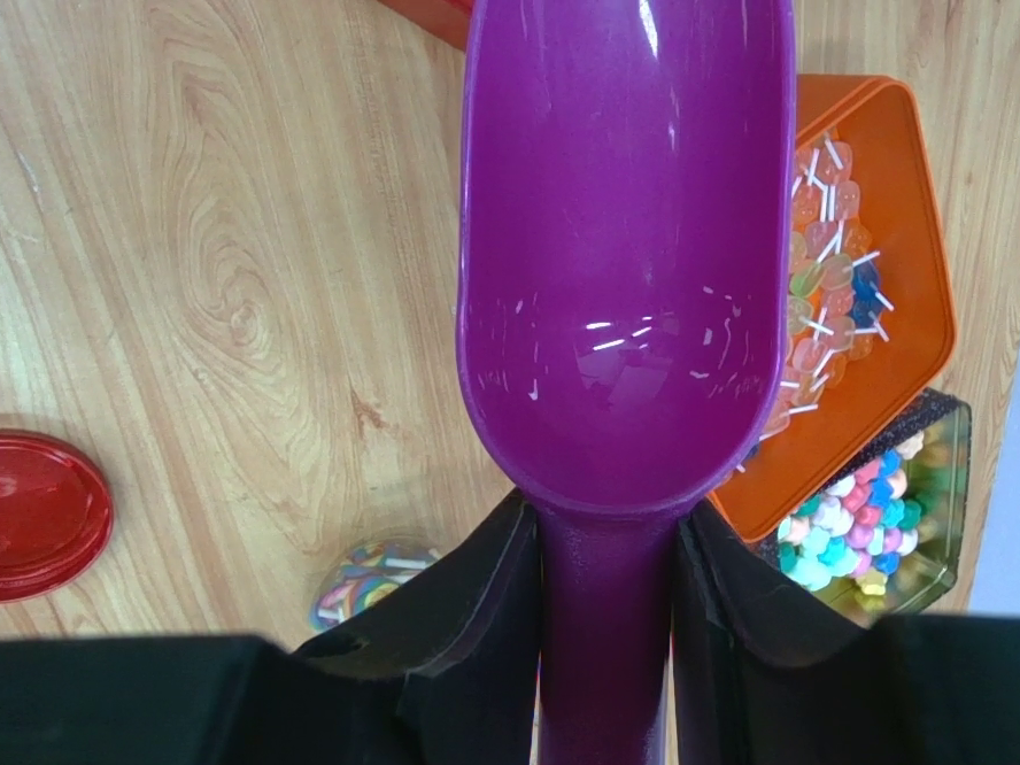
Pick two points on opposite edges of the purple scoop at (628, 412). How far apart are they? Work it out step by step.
Actual size: about 4.3 cm
Endpoints: (466, 408), (766, 416)
Size in pixels = sqrt((766 - 466)^2 + (416 - 408)^2) = 300 px
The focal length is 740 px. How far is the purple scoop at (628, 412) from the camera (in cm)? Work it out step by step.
Depth = focal length * actual size / size in pixels = 740 * 4.3 / 300 = 10.6 cm
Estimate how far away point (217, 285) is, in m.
0.277
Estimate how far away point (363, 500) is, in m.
0.341
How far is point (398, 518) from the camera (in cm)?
35.4
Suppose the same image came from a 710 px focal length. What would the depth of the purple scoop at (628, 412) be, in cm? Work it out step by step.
Depth = focal length * actual size / size in pixels = 710 * 4.3 / 300 = 10.2 cm
